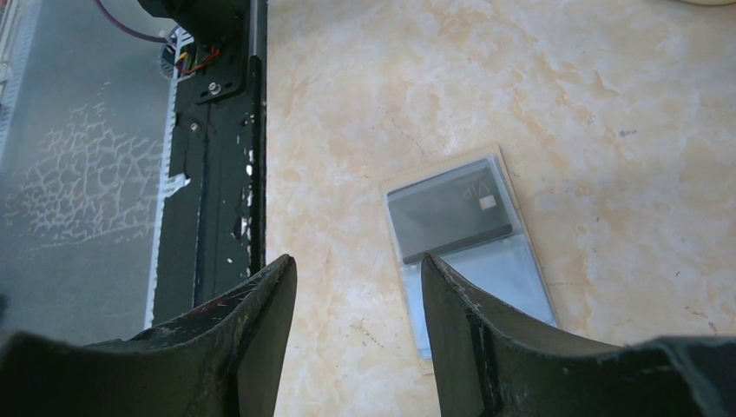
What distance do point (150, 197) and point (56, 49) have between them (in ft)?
1.327

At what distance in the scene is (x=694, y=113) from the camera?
256 mm

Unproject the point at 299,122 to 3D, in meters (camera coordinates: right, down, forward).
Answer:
(-0.071, -0.091, 0.386)

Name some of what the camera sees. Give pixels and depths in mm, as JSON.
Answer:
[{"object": "black base rail", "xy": [217, 174], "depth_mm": 403}, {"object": "dark grey card", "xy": [450, 211], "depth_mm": 290}, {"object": "light blue card", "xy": [498, 276], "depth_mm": 267}]

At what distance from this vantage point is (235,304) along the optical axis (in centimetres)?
9.2

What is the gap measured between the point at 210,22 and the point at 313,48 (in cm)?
12.6

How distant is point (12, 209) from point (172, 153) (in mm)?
294

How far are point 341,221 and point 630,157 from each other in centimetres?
22.7

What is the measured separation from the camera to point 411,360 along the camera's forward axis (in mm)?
282

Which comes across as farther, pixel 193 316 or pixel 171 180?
pixel 171 180

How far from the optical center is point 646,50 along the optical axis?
0.279 m

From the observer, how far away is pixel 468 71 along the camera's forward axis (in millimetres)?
330

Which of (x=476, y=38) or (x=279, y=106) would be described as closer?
(x=476, y=38)

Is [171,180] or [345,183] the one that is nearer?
[345,183]

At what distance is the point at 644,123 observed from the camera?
266 mm

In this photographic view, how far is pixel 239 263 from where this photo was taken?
362 mm

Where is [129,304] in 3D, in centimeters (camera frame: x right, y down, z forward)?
(-25.2, 9.9, 39.3)

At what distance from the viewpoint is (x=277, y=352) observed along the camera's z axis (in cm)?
11.6
